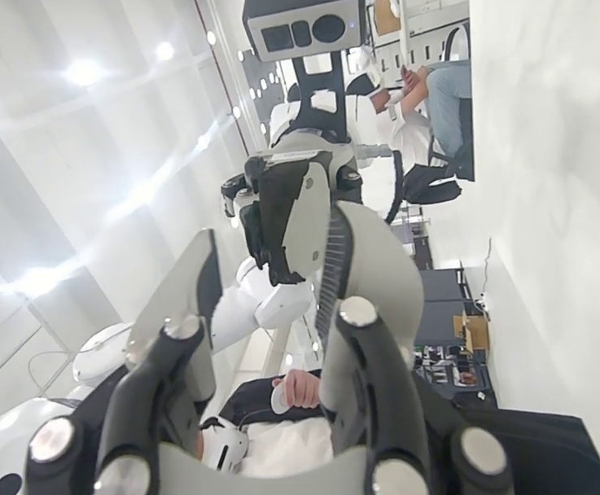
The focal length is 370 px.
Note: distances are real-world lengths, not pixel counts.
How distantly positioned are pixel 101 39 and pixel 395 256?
240.53 inches

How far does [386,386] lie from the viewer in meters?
0.07

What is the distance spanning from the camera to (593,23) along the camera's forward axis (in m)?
0.18

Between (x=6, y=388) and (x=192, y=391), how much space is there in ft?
17.55

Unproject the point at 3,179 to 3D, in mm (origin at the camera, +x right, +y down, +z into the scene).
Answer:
(-3443, -789, 3822)

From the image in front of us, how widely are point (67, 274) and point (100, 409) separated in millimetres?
5198

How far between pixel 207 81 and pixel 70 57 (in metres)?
2.37

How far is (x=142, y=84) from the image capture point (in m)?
5.16

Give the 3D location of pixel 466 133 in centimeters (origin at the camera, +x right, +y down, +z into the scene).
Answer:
(92.4, -64.7, 211.0)

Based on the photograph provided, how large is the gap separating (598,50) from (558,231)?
0.382ft

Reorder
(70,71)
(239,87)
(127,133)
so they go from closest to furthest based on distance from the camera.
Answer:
1. (70,71)
2. (127,133)
3. (239,87)

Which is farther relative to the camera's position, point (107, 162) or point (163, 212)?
point (163, 212)

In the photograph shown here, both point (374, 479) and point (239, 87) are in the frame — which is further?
point (239, 87)

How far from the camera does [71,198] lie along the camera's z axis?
4.29 meters

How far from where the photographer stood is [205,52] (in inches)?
245.08

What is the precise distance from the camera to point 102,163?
4.66m

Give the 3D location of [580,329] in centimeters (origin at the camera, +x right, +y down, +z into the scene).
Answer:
(17.0, 4.9, 24.4)

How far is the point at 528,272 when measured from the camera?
13.08 inches

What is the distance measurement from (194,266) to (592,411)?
10.54 inches

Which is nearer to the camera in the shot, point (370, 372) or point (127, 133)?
point (370, 372)

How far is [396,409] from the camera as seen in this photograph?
0.236 ft

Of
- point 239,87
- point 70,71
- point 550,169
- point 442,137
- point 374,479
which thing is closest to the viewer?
point 374,479

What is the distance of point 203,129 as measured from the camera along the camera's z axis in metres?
6.12
